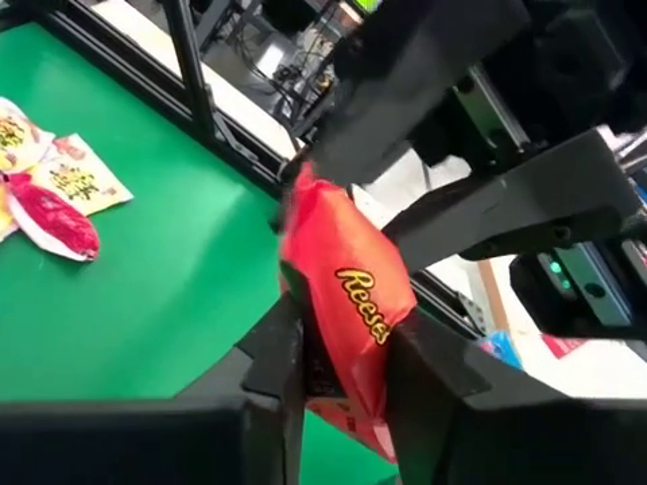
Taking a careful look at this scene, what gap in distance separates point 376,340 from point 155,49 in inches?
23.78

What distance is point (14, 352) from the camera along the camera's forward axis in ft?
0.862

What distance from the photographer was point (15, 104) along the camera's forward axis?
1.219ft

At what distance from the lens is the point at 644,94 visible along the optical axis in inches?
5.16

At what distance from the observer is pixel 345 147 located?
0.387 feet

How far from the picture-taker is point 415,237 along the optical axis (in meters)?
0.121

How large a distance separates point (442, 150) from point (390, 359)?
97 millimetres

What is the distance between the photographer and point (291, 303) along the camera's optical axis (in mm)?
95

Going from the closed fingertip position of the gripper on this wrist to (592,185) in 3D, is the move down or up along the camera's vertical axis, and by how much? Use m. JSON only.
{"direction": "up", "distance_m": 0.033}

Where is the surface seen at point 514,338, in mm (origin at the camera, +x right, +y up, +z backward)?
(211, -107, -505)

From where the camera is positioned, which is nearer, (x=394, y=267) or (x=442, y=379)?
(x=442, y=379)

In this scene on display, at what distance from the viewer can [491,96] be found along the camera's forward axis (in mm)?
135

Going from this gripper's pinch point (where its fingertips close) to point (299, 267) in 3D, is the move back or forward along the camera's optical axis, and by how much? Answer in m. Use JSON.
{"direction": "back", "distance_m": 0.018}

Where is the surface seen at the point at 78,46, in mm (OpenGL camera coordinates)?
(-273, 219, -465)

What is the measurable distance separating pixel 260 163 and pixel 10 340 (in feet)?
1.182

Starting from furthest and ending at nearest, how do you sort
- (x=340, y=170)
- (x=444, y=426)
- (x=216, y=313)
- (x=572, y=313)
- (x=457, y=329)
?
(x=457, y=329) > (x=216, y=313) > (x=572, y=313) > (x=340, y=170) > (x=444, y=426)

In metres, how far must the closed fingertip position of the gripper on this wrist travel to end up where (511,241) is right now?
0.069

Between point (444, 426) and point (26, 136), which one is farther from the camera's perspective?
point (26, 136)

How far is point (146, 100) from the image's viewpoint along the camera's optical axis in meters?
0.497

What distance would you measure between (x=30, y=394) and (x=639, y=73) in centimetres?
33.0

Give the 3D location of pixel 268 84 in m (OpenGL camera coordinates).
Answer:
(-0.300, 0.863, -2.368)

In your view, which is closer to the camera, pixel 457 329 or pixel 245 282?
pixel 245 282

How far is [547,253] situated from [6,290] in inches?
12.56

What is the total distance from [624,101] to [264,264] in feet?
1.251

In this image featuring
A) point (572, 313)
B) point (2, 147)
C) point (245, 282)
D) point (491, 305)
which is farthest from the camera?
point (491, 305)

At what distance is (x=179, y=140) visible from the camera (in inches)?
19.70

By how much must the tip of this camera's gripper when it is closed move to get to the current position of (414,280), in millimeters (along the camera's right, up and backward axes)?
(133, -40, -562)
